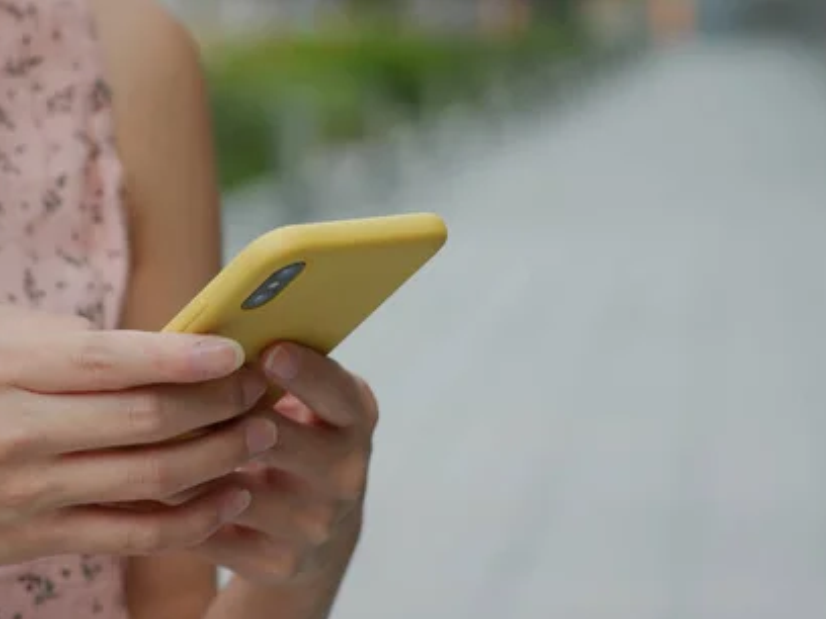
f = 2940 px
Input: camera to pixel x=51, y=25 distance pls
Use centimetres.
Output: About 119.8 cm.
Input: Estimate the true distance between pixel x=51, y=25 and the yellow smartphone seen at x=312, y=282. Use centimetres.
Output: About 29.4 cm.
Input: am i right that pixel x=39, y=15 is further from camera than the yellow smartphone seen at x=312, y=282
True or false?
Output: True.
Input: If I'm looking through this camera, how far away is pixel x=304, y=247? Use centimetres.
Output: About 90.5 cm.
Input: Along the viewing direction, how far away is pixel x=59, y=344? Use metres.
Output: About 0.918 m.
